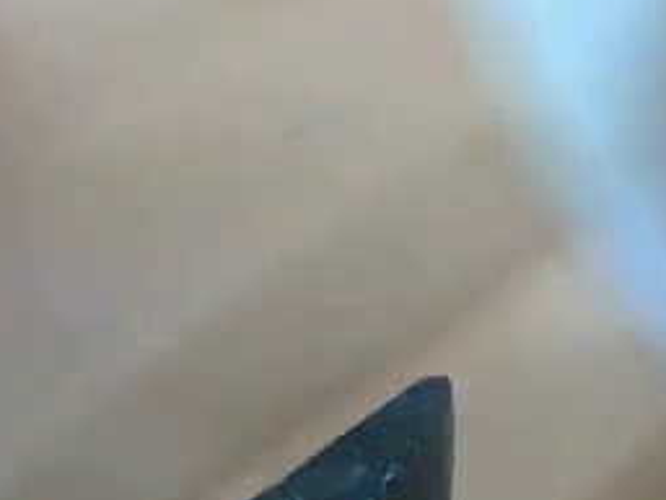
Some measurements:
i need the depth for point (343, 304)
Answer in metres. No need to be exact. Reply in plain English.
From where the picture was taken, point (343, 304) is about 0.20 metres away.
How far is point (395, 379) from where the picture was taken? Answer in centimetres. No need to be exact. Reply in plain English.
From the viewpoint of this photo, point (395, 379) is 19 centimetres away.
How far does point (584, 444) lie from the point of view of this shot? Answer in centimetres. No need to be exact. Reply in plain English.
In camera coordinates, point (584, 444) has a depth of 18 centimetres.
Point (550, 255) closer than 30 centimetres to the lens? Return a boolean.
true
